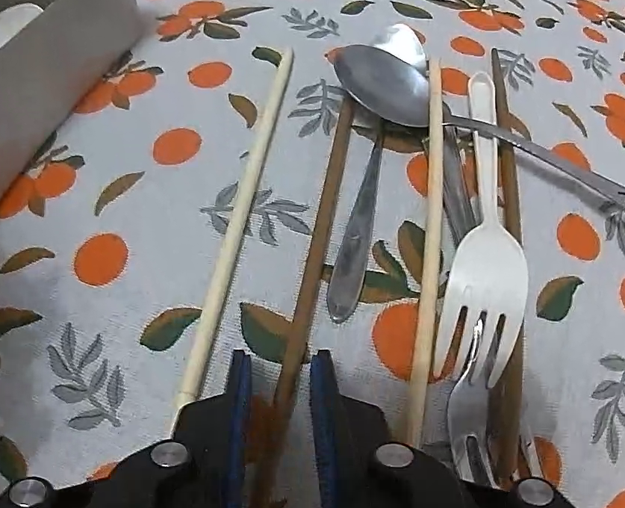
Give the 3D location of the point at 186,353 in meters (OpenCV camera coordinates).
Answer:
(-0.038, 0.030, 0.132)

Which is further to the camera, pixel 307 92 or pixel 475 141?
pixel 307 92

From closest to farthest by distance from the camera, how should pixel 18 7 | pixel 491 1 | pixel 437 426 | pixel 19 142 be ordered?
pixel 437 426 → pixel 19 142 → pixel 18 7 → pixel 491 1

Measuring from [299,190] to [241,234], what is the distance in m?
0.03

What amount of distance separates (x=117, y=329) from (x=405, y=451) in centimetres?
9.8

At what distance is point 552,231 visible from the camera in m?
0.16

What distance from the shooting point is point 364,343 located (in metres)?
0.14

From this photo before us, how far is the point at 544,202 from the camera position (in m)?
0.17

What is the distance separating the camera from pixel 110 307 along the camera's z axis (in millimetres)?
140

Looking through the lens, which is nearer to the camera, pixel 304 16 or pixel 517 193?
pixel 517 193

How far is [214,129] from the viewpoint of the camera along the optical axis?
18.2 centimetres

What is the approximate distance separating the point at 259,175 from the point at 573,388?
0.13 meters

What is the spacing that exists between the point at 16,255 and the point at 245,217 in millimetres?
90

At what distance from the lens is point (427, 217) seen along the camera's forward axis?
15.9cm

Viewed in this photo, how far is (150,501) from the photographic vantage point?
6.3 centimetres

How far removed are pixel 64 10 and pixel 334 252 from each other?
0.16 meters

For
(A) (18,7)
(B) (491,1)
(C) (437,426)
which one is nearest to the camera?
(C) (437,426)

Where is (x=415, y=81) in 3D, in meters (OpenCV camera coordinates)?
(0.044, -0.072, 0.182)

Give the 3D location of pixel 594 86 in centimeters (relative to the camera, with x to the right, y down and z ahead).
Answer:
(15.9, -9.2, 21.0)

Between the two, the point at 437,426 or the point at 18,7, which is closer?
the point at 437,426

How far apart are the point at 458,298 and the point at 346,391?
4.1 centimetres

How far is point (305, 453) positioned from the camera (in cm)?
11.8

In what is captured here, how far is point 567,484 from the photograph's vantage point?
4.34 inches
